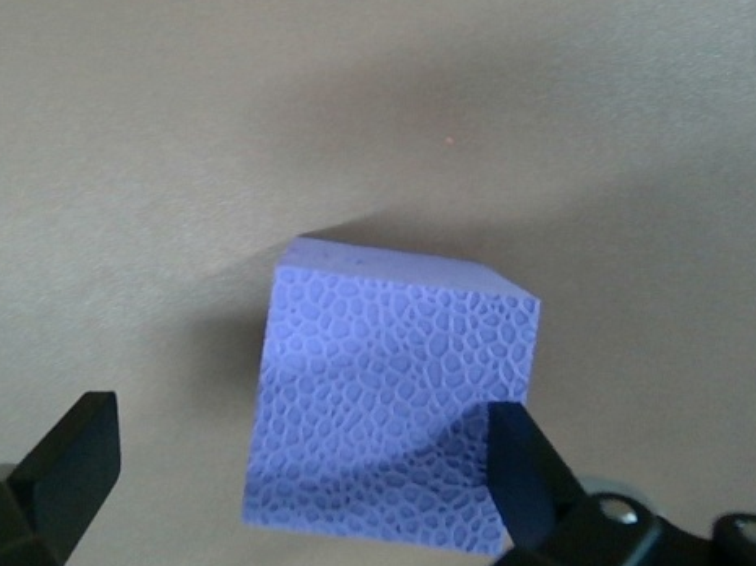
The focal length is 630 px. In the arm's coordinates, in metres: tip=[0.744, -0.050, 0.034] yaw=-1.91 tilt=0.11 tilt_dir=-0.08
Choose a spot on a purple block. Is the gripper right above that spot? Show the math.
Purple block: pixel (391, 348)
Spot straight below the gripper: (303, 430)
Error right in the image: about 0.023 m
Error up in the image: about 0.026 m
Image right, in the arm's axes = (cos(yaw), sin(yaw)) = (cos(-1.91), sin(-1.91)) = (-0.333, -0.943)
Image up, in the arm's axes = (-sin(yaw), cos(yaw)) = (0.943, -0.333)
Move = error right * image right + error up * image up = 0.023 * (-0.333, -0.943) + 0.026 * (0.943, -0.333) = (0.017, -0.030) m
Target = tip + move = (0.744, -0.050) + (0.017, -0.030) = (0.761, -0.080) m
Length of the move = sqrt(0.017^2 + (-0.030)^2) = 0.034 m
Lined up (within 0.02 m)? 0.034 >= 0.02, so no
